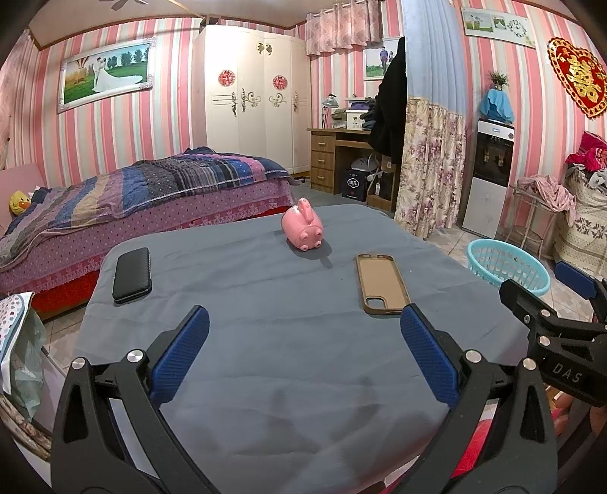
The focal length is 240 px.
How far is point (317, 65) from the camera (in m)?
2.670
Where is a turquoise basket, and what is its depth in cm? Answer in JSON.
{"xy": [496, 261], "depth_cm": 49.6}
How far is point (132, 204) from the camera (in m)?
0.917
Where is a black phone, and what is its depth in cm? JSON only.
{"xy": [133, 276], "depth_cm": 34.5}
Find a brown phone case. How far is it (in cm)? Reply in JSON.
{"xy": [380, 276], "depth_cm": 38.3}
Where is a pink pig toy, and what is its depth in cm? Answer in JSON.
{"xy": [302, 225], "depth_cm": 44.5}
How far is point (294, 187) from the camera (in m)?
2.868
